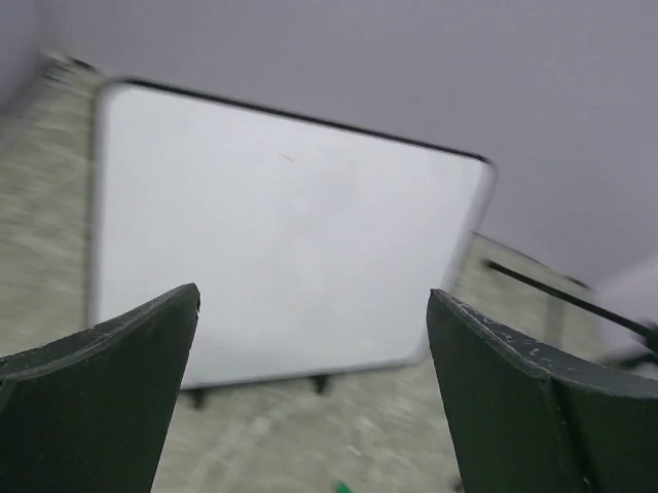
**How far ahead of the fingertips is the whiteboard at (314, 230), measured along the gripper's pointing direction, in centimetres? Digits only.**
20.5

